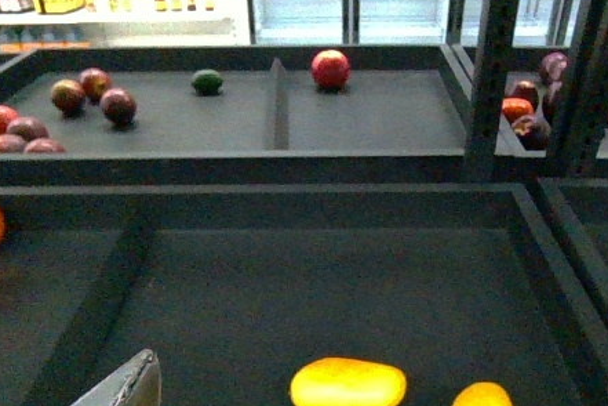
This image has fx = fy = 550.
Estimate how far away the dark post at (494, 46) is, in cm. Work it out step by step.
Actual size ≈ 5.1 cm
Opposite edges: (477, 43), (511, 49)
Size in pixels = sqrt((511 - 477)^2 + (49 - 43)^2) = 35 px
Depth = focal length * actual size / size in pixels = 550 * 5.1 / 35 = 80.1 cm
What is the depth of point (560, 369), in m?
0.65
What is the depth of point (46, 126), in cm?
131.0
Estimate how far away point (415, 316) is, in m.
0.74
